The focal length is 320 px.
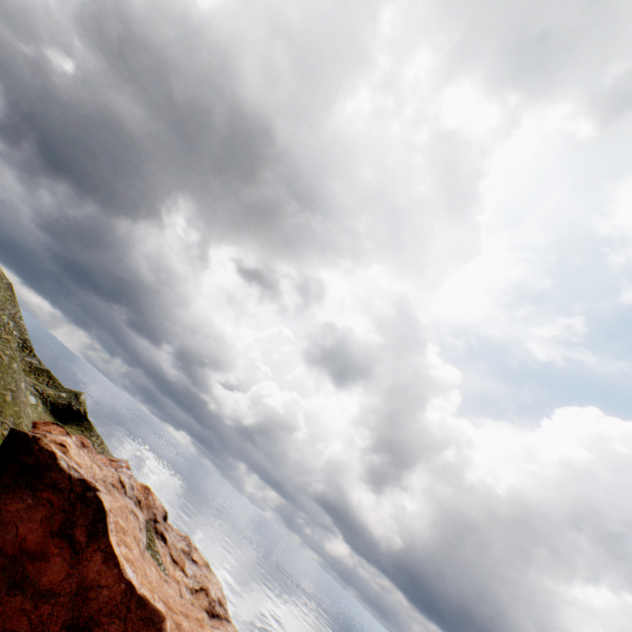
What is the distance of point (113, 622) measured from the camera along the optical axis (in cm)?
2480

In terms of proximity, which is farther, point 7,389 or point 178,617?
point 178,617

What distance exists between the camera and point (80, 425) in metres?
45.3

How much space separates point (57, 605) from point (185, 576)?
74.6 feet

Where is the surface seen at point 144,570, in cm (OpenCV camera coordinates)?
(-1624, 2410, 2995)

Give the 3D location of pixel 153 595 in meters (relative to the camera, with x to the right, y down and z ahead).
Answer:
(-14.12, 24.34, 27.47)

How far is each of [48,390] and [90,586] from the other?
29.7 m

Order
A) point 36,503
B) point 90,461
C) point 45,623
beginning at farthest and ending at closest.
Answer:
point 90,461 > point 36,503 > point 45,623

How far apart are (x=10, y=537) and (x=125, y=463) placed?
57.3 feet

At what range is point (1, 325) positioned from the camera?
4994cm

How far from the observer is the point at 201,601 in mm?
40938

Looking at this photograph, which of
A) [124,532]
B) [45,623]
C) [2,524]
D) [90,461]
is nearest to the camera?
[45,623]

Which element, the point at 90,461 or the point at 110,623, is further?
the point at 90,461

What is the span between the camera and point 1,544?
2353cm

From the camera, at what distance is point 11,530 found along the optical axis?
2398 cm

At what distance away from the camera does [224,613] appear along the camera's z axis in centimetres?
4303

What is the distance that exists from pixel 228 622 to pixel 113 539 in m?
28.2

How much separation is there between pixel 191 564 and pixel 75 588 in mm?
24685

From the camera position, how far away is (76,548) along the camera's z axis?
25156 millimetres

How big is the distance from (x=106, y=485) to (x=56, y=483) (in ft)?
26.9

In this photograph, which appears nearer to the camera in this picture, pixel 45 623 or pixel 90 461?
pixel 45 623

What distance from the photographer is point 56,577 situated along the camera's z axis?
77.7 ft

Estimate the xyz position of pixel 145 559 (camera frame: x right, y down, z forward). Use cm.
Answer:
(-1860, 2658, 3450)
